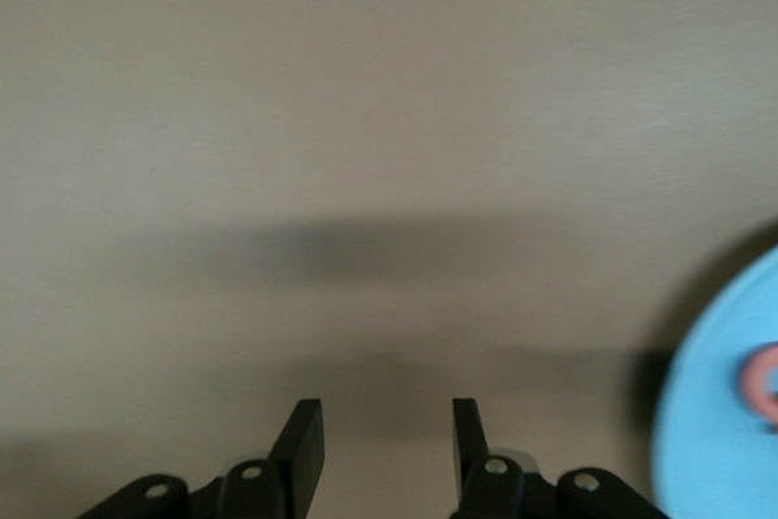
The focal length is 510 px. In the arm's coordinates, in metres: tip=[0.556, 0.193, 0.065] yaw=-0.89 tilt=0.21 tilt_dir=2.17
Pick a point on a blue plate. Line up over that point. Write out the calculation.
Blue plate: at (746, 488)
Spot straight below the gripper: (425, 355)
Error right in the picture ≈ 0.134 m
Error up in the picture ≈ -0.048 m
Picture right, in the arm's axes = (cos(yaw), sin(yaw)) = (cos(-0.89), sin(-0.89)) = (0.629, -0.777)
Picture up, in the arm's axes = (-sin(yaw), cos(yaw)) = (0.777, 0.629)
Move = error right × picture right + error up × picture up = 0.134 × (0.629, -0.777) + (-0.048) × (0.777, 0.629) = (0.047, -0.134) m
Goal = tip + move = (0.556, 0.193) + (0.047, -0.134) = (0.603, 0.059) m
Length of the move = √(0.047² + (-0.134)²) = 0.142 m
Lined up to begin with (within 0.02 m)? 0.142 ≥ 0.02, so no
